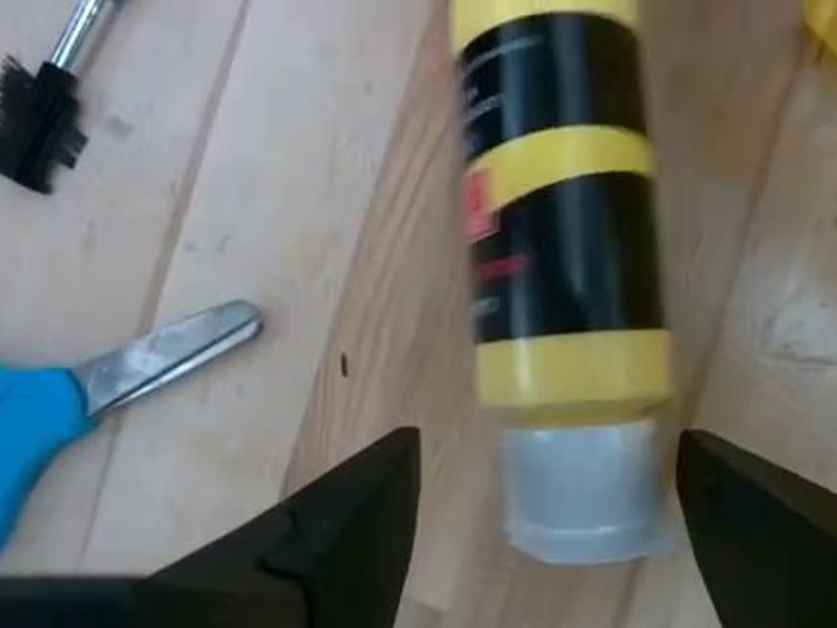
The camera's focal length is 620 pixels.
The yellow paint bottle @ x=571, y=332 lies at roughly 9.2 centimeters from the camera.
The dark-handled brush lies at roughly 15.0 centimeters from the camera.
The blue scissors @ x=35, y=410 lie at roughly 14.4 centimeters from the camera.
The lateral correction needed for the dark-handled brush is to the left.
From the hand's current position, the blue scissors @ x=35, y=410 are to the left.
